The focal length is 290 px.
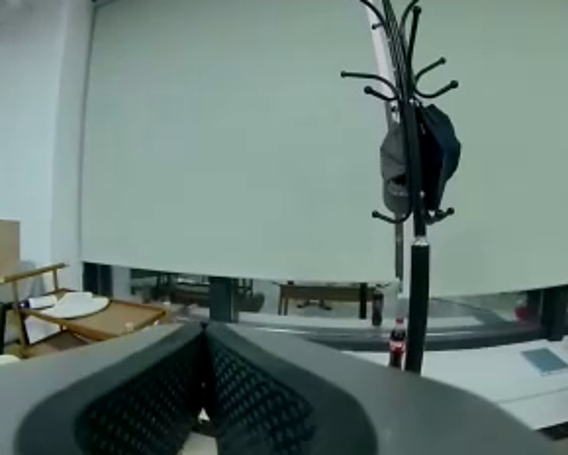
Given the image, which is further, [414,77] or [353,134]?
[353,134]

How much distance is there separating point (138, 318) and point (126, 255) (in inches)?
24.58

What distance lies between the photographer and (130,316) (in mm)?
967

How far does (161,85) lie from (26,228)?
1.190 metres

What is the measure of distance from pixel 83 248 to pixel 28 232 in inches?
14.00

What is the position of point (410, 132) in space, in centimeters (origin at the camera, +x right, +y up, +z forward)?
(33.3, 23.2, 73.8)

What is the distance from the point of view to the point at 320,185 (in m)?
1.259

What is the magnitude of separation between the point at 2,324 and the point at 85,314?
49.9cm

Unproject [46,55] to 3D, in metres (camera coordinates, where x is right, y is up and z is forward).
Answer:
(-1.426, 1.030, 1.228)

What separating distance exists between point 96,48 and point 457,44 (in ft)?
6.502

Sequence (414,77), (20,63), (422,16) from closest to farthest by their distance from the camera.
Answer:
(414,77) < (422,16) < (20,63)

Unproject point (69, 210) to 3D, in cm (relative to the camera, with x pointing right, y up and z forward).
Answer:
(-120.9, 5.8, 140.3)

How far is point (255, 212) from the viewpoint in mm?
1312

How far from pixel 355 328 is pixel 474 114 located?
3.599 ft

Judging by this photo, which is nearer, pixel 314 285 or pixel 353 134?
pixel 353 134

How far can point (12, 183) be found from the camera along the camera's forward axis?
4.406 ft

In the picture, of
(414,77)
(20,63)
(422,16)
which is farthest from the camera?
(20,63)

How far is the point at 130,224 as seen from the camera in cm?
142.6

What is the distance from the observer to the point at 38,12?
4.003ft

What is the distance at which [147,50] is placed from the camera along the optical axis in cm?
132.0

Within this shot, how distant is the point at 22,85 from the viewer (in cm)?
127.9

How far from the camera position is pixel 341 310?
1.513 metres
